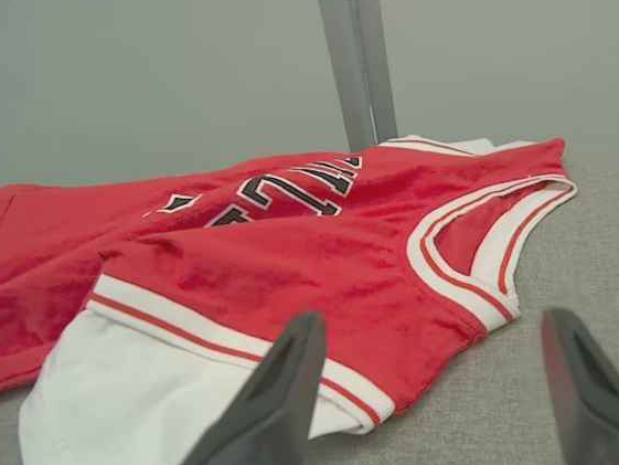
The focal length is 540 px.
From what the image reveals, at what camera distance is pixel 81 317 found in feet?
0.91

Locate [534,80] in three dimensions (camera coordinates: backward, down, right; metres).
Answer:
(-0.587, -0.172, 0.250)

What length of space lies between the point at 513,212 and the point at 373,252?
94 millimetres

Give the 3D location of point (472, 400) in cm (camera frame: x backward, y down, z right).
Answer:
(-20.9, 6.8, 6.6)

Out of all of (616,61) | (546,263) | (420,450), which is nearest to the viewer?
(420,450)

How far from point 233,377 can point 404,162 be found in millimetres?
198

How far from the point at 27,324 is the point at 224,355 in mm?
114

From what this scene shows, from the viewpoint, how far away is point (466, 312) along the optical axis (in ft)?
0.79

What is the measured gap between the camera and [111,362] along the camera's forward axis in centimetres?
25.8

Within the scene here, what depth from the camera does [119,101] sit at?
73.8cm

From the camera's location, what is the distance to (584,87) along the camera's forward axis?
0.57 meters

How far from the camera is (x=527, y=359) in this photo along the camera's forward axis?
0.718 feet

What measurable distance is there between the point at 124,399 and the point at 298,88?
19.25 inches

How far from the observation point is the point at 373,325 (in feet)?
0.82

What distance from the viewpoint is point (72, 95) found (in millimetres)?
756

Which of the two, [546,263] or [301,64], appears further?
[301,64]

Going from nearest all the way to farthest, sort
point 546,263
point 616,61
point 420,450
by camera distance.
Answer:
point 420,450 → point 546,263 → point 616,61

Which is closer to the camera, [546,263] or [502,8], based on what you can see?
[546,263]

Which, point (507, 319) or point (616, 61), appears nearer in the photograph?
point (507, 319)

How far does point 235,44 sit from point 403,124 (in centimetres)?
20.9

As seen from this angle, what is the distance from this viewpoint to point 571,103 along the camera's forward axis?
0.58m

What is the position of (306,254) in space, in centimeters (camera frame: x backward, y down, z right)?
(-29.9, 1.2, -0.1)
